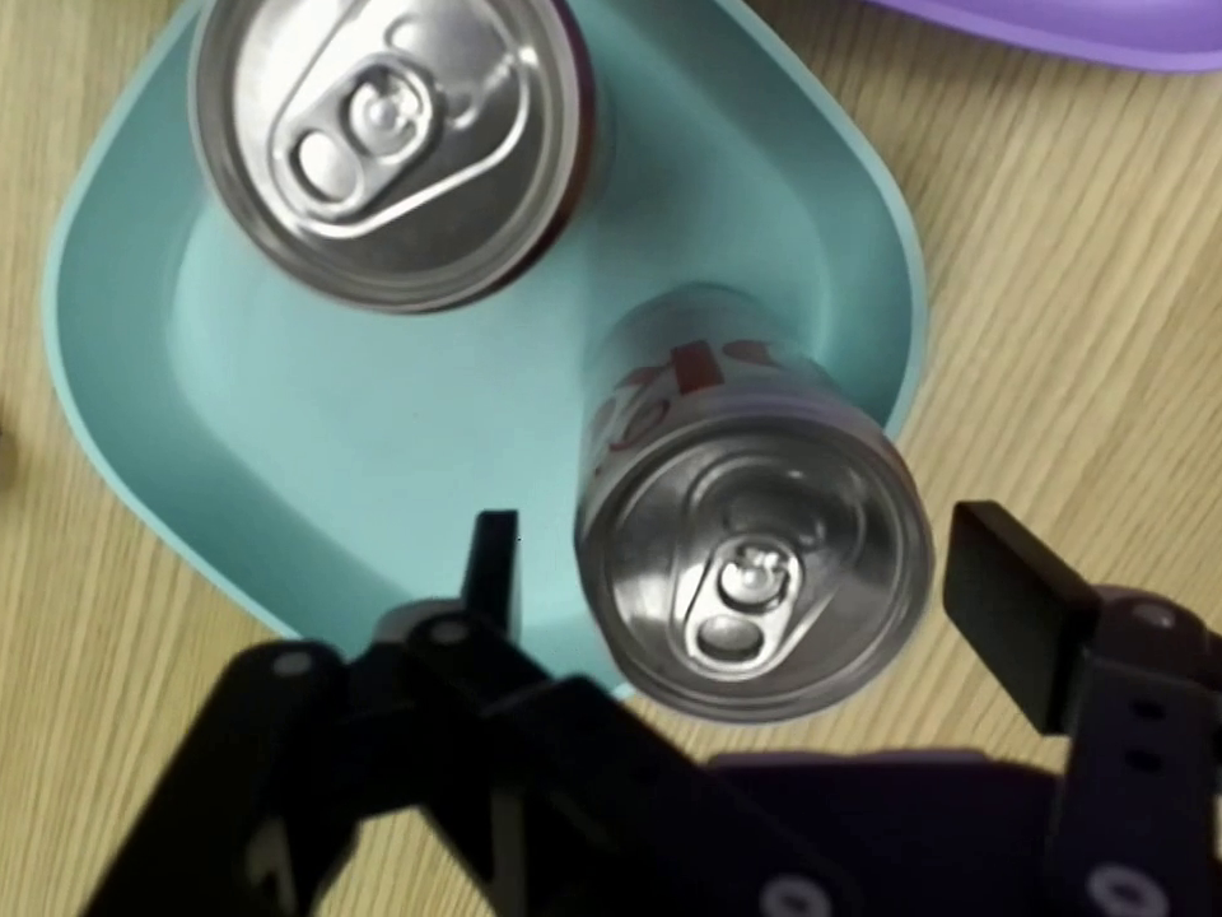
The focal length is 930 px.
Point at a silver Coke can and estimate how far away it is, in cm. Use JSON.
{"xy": [755, 539], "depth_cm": 14.2}
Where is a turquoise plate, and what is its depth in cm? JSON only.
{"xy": [308, 431], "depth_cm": 25.8}
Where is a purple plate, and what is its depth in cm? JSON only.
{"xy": [1162, 46], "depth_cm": 19.0}
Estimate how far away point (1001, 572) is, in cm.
14.3
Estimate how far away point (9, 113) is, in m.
0.24
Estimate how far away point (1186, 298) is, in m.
0.23
